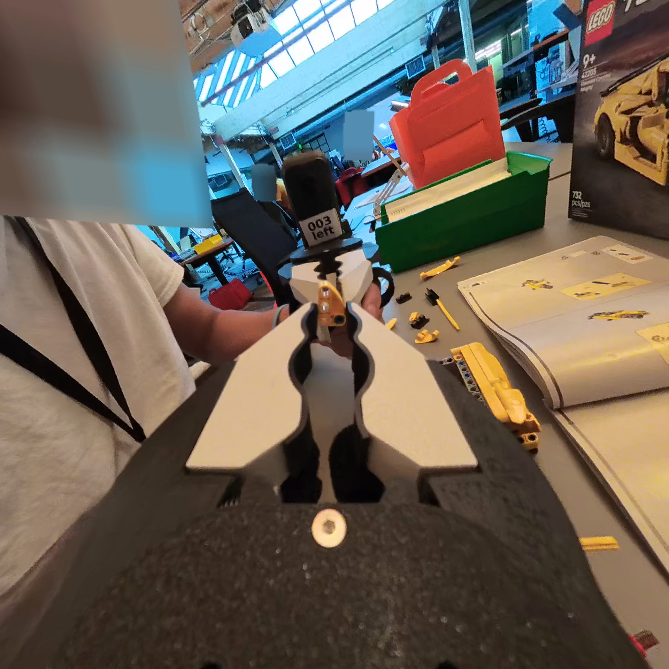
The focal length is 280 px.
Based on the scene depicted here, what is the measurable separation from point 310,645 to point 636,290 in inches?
15.24

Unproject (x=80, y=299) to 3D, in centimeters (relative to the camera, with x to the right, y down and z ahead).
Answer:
(-27.5, -3.8, 30.4)

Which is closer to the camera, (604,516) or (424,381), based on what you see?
(424,381)

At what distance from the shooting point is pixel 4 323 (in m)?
0.252

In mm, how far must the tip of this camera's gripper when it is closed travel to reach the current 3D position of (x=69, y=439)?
295

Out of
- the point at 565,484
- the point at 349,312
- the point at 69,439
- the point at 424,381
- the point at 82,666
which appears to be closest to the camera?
the point at 82,666

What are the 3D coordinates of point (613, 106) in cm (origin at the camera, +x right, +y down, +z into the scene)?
(33.4, -27.3, 33.6)

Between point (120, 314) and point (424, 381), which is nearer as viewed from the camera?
point (424, 381)

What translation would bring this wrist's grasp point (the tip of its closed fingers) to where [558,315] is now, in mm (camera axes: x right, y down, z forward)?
(225, -4, 129)

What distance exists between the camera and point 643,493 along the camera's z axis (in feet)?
0.528

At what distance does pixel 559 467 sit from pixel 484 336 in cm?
16.2

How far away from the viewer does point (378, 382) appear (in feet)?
0.282

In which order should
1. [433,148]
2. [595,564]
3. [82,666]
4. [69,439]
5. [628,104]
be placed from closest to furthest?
[82,666] → [595,564] → [69,439] → [628,104] → [433,148]

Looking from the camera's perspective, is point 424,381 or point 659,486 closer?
point 424,381

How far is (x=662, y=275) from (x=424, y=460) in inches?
15.49

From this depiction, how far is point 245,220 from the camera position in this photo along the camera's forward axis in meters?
1.248

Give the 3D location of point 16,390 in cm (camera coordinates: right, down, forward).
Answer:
(-27.2, 4.8, 24.0)

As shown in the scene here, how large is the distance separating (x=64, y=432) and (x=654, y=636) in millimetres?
412

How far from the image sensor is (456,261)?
0.484 m

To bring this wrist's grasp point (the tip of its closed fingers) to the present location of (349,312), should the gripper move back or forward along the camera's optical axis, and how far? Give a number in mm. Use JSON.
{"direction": "back", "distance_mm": 28}

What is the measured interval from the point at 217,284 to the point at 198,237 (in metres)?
0.765

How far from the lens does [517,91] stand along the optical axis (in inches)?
144.99

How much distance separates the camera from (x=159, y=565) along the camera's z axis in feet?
0.148

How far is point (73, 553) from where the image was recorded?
0.248 metres

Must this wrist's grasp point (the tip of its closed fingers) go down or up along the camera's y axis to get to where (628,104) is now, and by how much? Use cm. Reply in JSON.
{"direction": "up", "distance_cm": 24.8}

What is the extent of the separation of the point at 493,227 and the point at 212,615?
0.583 metres

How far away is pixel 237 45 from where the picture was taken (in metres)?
3.642
